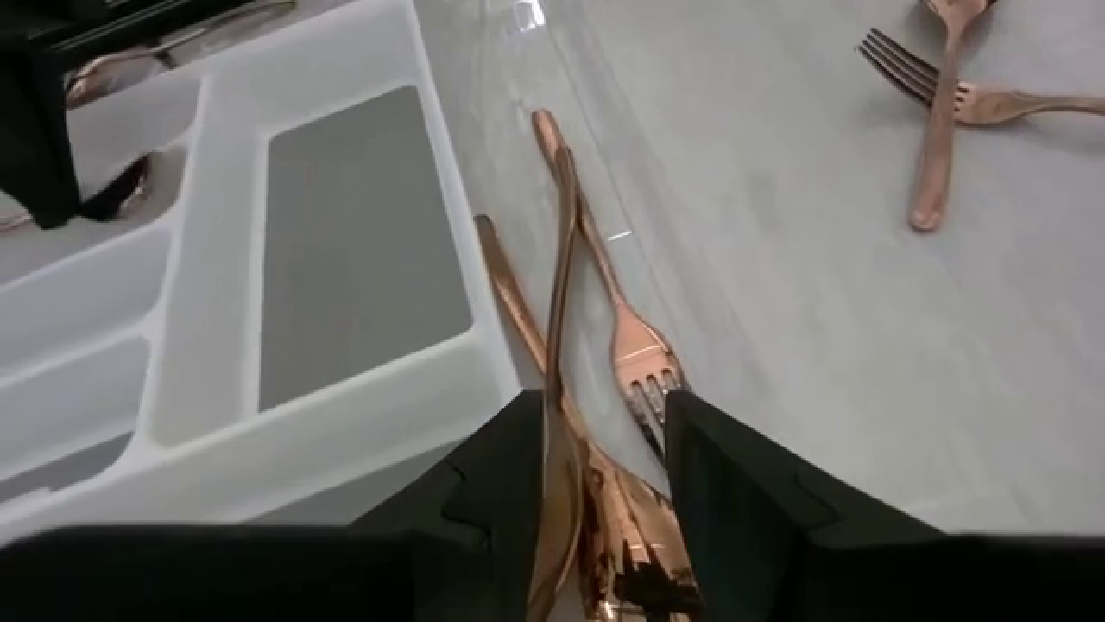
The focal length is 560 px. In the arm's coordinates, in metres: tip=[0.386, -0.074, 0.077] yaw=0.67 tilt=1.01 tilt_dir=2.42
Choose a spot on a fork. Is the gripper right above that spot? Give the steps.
Fork: at (988, 106)
Where the gripper would land: (657, 512)
Gap right in the picture ≈ 0.148 m
Gap up in the picture ≈ 0.148 m
Picture right, in the arm's axes = (cos(yaw), sin(yaw)) = (cos(0.67), sin(0.67)) = (0.784, 0.621)
Picture up, in the arm's axes = (-sin(yaw), cos(yaw)) = (-0.621, 0.784)
Move = gap right * picture right + gap up * picture up = 0.148 * (0.784, 0.621) + 0.148 * (-0.621, 0.784) = (0.024, 0.208) m
Goal = tip + move = (0.386, -0.074) + (0.024, 0.208) = (0.410, 0.134) m
Length of the move = sqrt(0.024^2 + 0.208^2) = 0.209 m
Lined up (within 0.02 m)? 0.209 >= 0.02, so no
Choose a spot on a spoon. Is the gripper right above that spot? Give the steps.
Spoon: at (934, 180)
Where the gripper would land: (657, 512)
Gap right in the picture ≈ 0.117 m
Gap up in the picture ≈ 0.115 m
Picture right, in the arm's axes = (cos(yaw), sin(yaw)) = (cos(0.67), sin(0.67)) = (0.784, 0.621)
Picture up, in the arm's axes = (-sin(yaw), cos(yaw)) = (-0.621, 0.784)
Move = gap right * picture right + gap up * picture up = 0.117 * (0.784, 0.621) + 0.115 * (-0.621, 0.784) = (0.020, 0.163) m
Goal = tip + move = (0.386, -0.074) + (0.020, 0.163) = (0.406, 0.089) m
Length of the move = sqrt(0.020^2 + 0.163^2) = 0.164 m
Lined up (within 0.02 m)? 0.164 >= 0.02, so no
